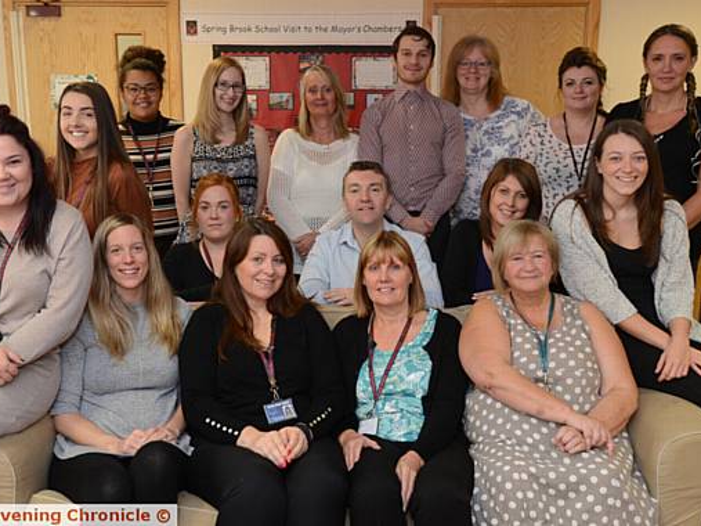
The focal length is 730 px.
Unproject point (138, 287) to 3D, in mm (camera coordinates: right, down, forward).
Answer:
(-704, 80, 2406)

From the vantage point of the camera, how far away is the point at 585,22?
16.5ft

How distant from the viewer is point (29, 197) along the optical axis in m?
2.26

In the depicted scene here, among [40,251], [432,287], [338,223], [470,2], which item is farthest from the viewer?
[470,2]

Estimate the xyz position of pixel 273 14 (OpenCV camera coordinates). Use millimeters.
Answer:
(-536, -1718, 5031)

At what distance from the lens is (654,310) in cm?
264

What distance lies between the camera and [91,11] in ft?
16.4

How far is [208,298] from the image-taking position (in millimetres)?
2823

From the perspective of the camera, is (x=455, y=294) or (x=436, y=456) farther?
(x=455, y=294)

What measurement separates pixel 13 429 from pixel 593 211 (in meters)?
2.06

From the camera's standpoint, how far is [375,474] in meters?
2.13

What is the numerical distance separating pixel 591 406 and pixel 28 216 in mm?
1859

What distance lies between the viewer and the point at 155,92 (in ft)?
11.5

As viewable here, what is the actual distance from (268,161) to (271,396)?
156cm

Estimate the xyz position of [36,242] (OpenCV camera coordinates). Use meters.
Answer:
(-0.97, -0.06, 2.23)

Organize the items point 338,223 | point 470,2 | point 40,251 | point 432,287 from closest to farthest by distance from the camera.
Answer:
point 40,251, point 432,287, point 338,223, point 470,2

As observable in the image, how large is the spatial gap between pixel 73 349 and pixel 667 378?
6.41 feet

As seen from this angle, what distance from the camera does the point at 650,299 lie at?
2.64 meters

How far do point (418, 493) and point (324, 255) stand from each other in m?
1.21

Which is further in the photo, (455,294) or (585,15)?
(585,15)

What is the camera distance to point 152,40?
5048 millimetres

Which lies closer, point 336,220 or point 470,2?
point 336,220

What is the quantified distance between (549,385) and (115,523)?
1.37 m
